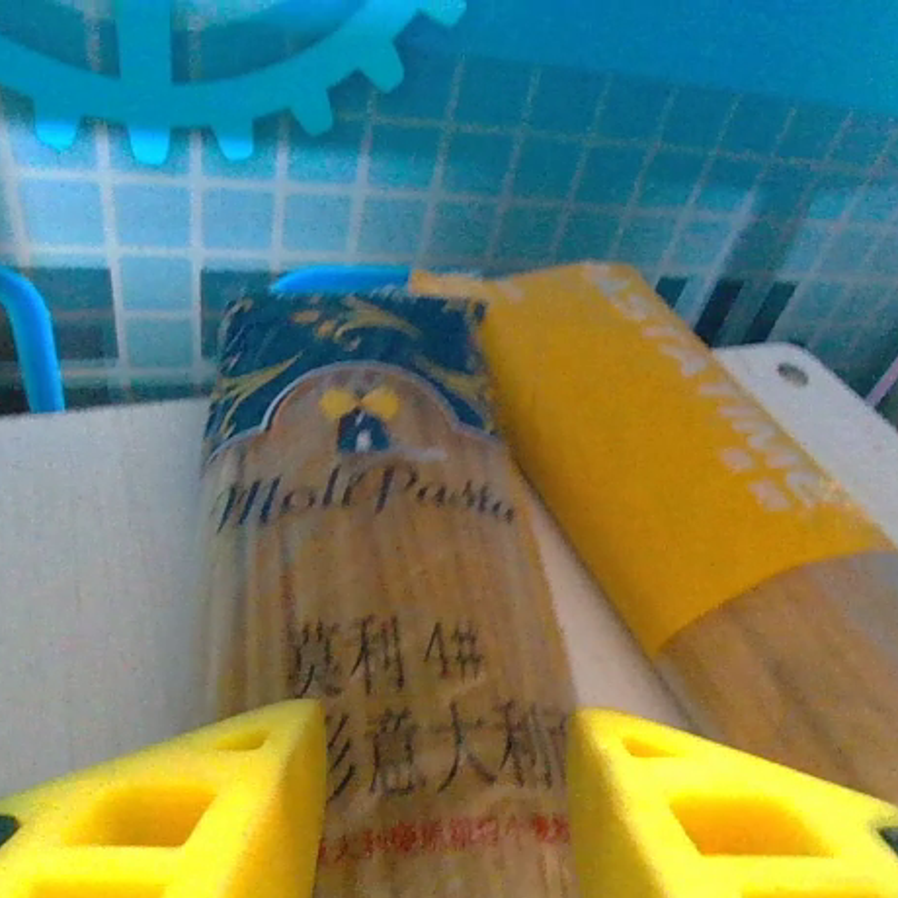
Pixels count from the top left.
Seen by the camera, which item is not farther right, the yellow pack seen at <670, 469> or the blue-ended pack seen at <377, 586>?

the blue-ended pack

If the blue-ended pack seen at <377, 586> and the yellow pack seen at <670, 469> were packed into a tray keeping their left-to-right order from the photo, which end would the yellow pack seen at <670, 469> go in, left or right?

right

